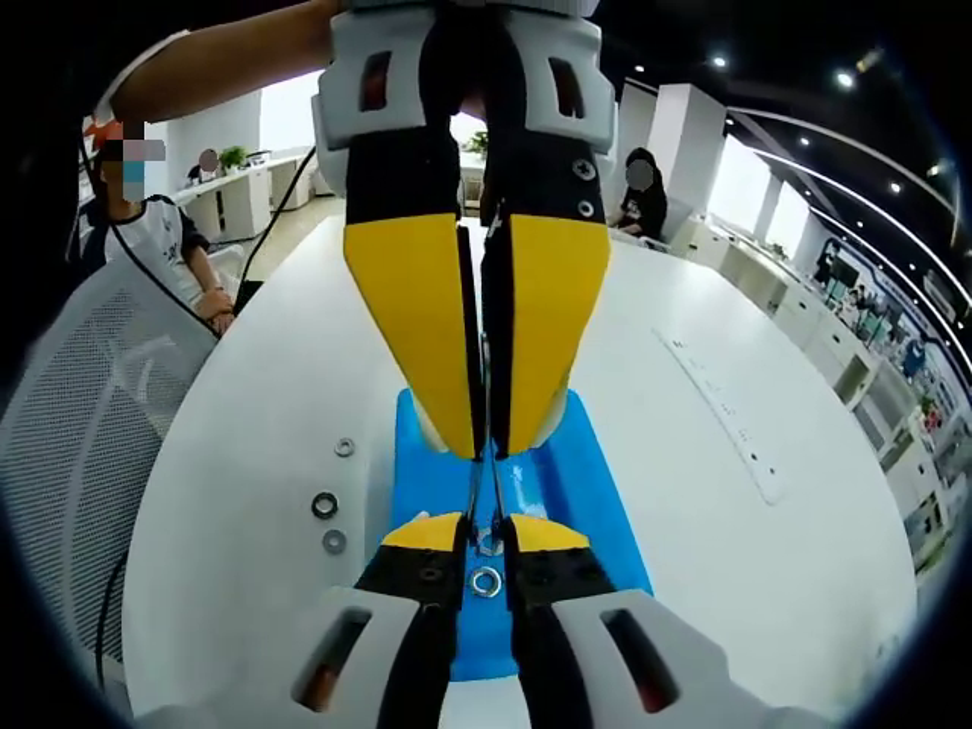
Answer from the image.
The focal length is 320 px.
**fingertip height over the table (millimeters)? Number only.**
71

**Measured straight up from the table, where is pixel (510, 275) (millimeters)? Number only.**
175

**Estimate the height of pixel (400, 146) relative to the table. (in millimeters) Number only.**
196

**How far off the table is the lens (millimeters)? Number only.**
198

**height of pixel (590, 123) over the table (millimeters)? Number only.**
208

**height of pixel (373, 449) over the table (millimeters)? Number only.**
0

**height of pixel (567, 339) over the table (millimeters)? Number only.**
166

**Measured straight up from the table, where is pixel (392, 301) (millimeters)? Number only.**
170

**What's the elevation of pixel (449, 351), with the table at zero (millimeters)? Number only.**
162

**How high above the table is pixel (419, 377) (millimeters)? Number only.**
158

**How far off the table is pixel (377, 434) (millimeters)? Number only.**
0

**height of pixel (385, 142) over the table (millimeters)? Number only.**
196

